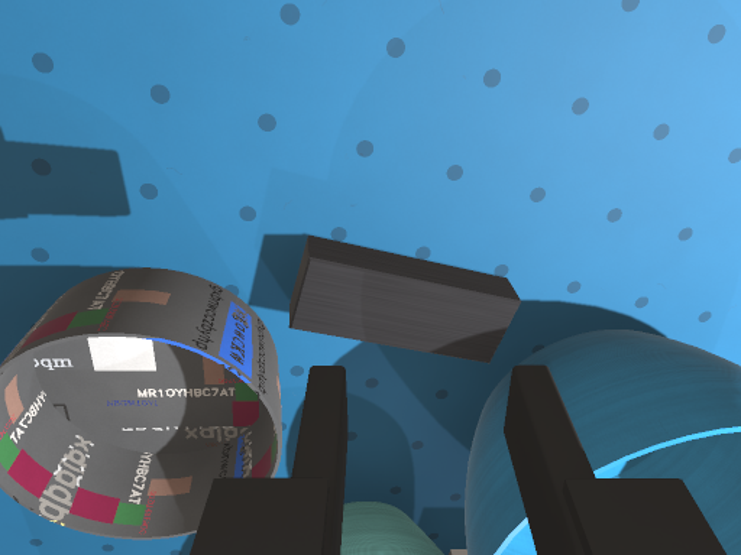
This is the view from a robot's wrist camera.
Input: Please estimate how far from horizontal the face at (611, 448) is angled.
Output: 88 degrees
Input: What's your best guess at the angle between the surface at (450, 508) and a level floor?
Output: 0 degrees
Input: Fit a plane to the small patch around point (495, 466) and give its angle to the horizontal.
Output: 80 degrees
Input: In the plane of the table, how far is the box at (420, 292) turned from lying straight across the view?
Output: 17 degrees
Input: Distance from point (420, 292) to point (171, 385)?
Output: 11cm
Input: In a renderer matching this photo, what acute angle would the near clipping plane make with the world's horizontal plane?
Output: 32 degrees
